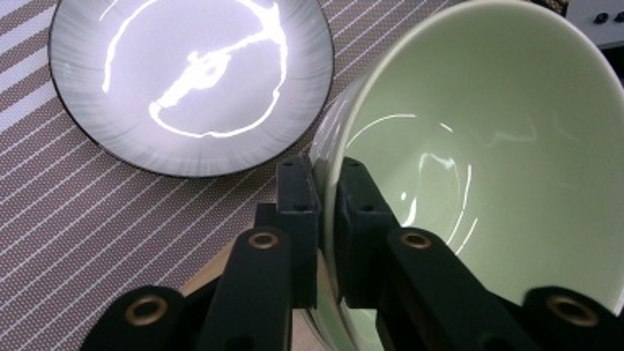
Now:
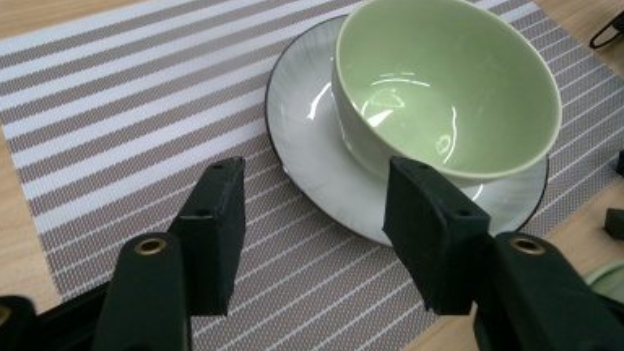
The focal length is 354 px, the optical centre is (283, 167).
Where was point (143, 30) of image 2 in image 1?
out of view
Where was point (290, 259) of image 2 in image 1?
[114, 199]
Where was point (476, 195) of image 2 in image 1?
[281, 110]
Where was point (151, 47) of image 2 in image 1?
out of view
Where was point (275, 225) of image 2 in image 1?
[96, 172]
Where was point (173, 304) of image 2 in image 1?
on the gripper
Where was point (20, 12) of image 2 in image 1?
out of view
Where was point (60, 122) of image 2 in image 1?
out of view
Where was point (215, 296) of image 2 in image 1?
on the gripper
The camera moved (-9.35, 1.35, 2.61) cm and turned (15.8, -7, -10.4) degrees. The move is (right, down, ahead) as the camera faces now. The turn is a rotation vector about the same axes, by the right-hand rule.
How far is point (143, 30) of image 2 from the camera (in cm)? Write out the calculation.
In image 1: out of view, so can't triangulate
Depth: about 26.5 cm
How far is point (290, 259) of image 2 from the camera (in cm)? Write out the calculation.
In image 1: (114, 199)
Lens distortion: small
With the camera's turn undone = (114, 199) rotated by (-15.8, 7, 10.4) degrees = (145, 269)
Parallax in x = 145 - 290 = -145 px
Pixels from centre = 145 - 283 = -138 px
Depth = (focal length * move right - pixels from centre * move ahead) / parallax = (354 * (-9.35) - (-138) * 2.61) / (-145) = (-3309.9 - (-360.18)) / (-145) = -2949.72 / (-145) = 20.3 cm
